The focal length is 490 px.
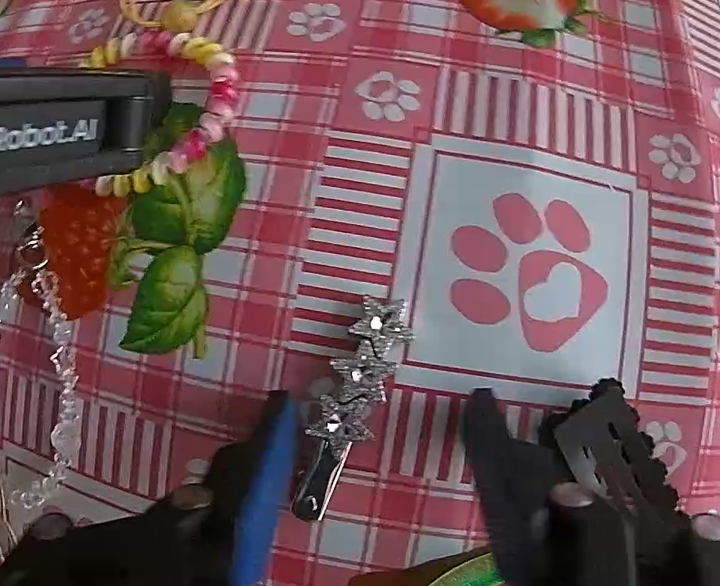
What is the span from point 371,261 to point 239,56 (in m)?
0.084

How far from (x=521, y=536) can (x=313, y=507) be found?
0.064 meters

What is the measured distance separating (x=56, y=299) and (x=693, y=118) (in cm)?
22.4

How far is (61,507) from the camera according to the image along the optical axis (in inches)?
4.99

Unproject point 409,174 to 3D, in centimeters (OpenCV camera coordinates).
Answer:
(1.4, -3.4, 13.7)

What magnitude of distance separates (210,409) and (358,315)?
4.9 centimetres

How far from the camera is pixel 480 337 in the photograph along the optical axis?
12.8cm

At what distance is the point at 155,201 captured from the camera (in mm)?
139

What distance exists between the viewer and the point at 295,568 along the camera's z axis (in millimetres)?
122

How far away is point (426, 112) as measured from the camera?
0.139 metres

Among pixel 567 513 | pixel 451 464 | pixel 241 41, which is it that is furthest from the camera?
pixel 241 41

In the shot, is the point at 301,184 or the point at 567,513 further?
the point at 301,184

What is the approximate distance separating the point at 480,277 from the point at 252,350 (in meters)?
0.066

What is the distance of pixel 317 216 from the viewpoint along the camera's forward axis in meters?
0.136

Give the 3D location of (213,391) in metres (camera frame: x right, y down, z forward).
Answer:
(-0.041, 0.028, 0.130)

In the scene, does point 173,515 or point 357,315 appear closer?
point 173,515

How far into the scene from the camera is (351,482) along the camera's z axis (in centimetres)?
12.5

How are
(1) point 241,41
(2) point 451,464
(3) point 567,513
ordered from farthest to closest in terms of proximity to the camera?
(1) point 241,41 > (2) point 451,464 > (3) point 567,513

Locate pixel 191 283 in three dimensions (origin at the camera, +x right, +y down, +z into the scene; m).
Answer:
(-0.049, -0.002, 0.135)

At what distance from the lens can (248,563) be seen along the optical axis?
71mm

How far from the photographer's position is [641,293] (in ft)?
0.418

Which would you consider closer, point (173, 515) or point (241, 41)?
point (173, 515)

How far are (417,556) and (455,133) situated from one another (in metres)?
0.122
